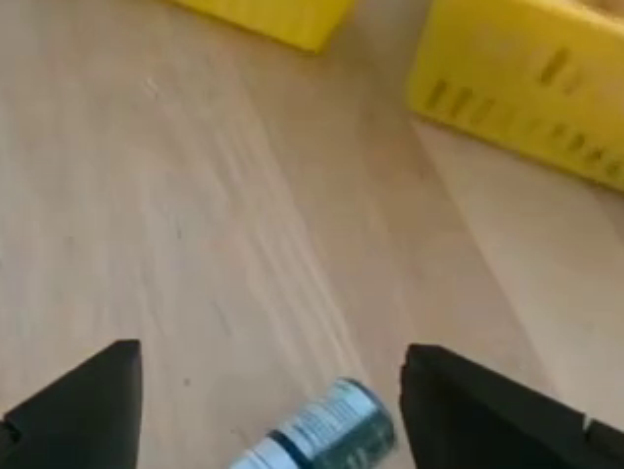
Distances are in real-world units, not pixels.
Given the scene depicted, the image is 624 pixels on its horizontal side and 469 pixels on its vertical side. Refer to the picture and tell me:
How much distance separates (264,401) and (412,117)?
105 millimetres

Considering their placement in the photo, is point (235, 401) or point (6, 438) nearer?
point (6, 438)

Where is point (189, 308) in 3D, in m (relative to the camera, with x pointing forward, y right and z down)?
(0.155, -0.030, 0.018)

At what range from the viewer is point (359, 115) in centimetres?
20.3

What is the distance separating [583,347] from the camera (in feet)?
0.594

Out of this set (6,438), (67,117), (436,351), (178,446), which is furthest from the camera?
(67,117)

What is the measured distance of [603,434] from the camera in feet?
0.251

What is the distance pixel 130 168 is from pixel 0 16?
6.9cm

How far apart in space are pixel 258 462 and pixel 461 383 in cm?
5.3

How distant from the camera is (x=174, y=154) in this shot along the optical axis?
177 millimetres

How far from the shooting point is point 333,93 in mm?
206

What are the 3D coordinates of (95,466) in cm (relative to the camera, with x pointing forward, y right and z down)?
(7.3, -2.6, 2.8)

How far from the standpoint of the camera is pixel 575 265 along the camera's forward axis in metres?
0.195

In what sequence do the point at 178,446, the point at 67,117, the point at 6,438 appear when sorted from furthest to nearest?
the point at 67,117 > the point at 178,446 > the point at 6,438

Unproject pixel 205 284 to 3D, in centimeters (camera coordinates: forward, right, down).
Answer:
(15.9, -2.7, 1.3)

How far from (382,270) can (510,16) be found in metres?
0.069

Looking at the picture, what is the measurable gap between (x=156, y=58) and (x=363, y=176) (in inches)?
2.87

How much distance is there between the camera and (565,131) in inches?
7.51

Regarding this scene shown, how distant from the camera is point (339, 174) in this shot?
0.621 ft

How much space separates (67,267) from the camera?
0.495 ft

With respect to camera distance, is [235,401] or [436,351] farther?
[235,401]

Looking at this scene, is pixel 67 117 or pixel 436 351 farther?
pixel 67 117

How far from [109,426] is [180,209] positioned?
0.096m
